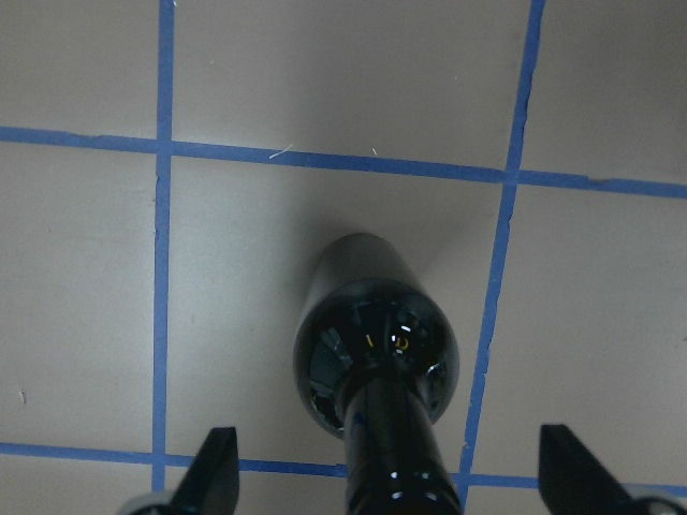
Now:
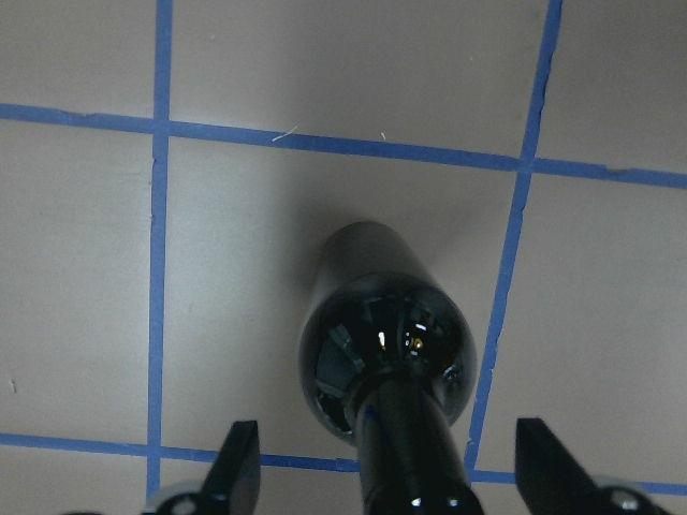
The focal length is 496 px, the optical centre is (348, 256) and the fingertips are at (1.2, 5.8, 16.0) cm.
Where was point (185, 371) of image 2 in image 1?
[188, 380]
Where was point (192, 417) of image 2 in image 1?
[196, 425]
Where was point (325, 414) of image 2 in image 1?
[320, 413]
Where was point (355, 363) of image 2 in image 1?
[344, 360]
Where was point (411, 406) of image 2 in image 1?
[394, 401]
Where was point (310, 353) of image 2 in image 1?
[303, 355]
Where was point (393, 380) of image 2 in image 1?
[379, 378]
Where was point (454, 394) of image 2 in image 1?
[437, 391]
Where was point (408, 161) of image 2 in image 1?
[399, 175]
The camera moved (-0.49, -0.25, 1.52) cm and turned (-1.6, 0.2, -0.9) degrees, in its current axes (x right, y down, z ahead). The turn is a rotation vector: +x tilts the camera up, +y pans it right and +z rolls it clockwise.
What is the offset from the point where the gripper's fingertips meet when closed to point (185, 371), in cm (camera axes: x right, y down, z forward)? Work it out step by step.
Match in image 1: (188, 380)
Lens distortion: small
Corrected for the turn = (188, 380) rotated by (1.6, -0.2, 0.9) degrees = (185, 363)
Shift in y = 363 − 371 = -8 px, too small to triangulate
Depth by eye ≈ 36.2 cm
Right of the camera = (x − centre x) × depth ÷ focal length = (185 − 348) × 36.2 ÷ 496 = -11.9 cm
Down from the camera = (y − centre y) × depth ÷ focal length = (371 − 256) × 36.2 ÷ 496 = 8.4 cm
Offset = (right, down, depth) − fingertips = (-11.9, 8.4, 36.2) − (1.2, 5.8, 16.0) = (-13.1, 2.6, 20.2) cm
Between the fingers? no
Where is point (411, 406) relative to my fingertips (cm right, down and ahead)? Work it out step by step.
Match in image 1: (394, 401)
Lens distortion: small
Corrected for the turn = (394, 401) rotated by (1.6, -0.2, 0.9) degrees = (390, 387)
Shift in x = 390 − 411 = -21 px
Pixels from centre = 390 − 348 = 42 px
Depth = (focal length × move right − pixels from centre × move ahead) ÷ shift = (496 × (-0.49) − 42 × 1.52) ÷ (-21) = (-243.04 − 63.84) ÷ (-21) = -306.88 ÷ (-21) = 14.6 cm
Right of the camera = (x − centre x) × depth ÷ focal length = (411 − 348) × 14.6 ÷ 496 = 1.9 cm
Down from the camera = (y − centre y) × depth ÷ focal length = (406 − 256) × 14.6 ÷ 496 = 4.4 cm
Offset = (right, down, depth) − fingertips = (1.9, 4.4, 14.6) − (1.2, 5.8, 16.0) = (0.7, -1.4, -1.4) cm
Between the fingers? maybe
